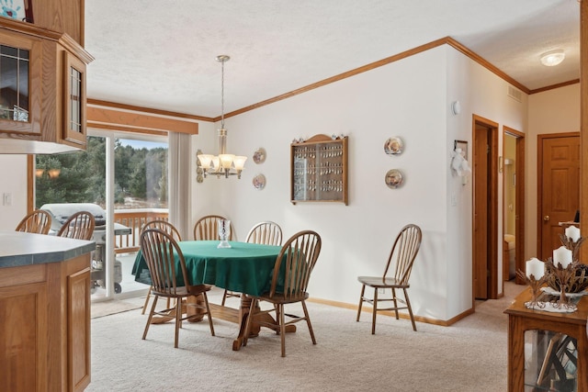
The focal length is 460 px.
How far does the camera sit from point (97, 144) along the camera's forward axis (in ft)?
17.7

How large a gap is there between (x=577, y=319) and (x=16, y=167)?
4.74 metres

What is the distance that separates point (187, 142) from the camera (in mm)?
6156

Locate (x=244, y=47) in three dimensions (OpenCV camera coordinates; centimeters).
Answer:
(-45, -137, 424)

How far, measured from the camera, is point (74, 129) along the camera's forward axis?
2.95 m

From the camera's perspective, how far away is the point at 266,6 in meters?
3.47

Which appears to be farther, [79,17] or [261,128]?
[261,128]

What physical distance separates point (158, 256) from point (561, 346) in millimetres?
2855

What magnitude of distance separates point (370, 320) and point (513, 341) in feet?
8.10

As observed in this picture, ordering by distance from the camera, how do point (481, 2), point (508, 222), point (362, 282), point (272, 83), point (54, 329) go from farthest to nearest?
point (508, 222), point (272, 83), point (362, 282), point (481, 2), point (54, 329)

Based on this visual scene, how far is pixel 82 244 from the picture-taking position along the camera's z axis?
8.30 ft

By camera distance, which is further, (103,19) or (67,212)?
(67,212)

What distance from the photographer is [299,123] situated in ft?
18.5

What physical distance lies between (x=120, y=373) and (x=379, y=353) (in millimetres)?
1920

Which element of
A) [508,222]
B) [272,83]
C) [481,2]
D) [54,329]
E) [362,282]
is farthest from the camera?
[508,222]

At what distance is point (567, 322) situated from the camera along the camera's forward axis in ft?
6.65

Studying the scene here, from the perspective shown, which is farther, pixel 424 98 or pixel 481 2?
pixel 424 98

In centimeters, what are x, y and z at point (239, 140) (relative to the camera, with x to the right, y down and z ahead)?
(-75, -77, 632)

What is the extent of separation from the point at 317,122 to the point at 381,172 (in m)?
1.07

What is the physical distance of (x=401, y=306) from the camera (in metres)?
4.71

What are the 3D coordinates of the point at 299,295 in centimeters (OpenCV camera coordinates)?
(4, 80, 371)

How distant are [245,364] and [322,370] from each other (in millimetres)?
568

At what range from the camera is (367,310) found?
16.1ft
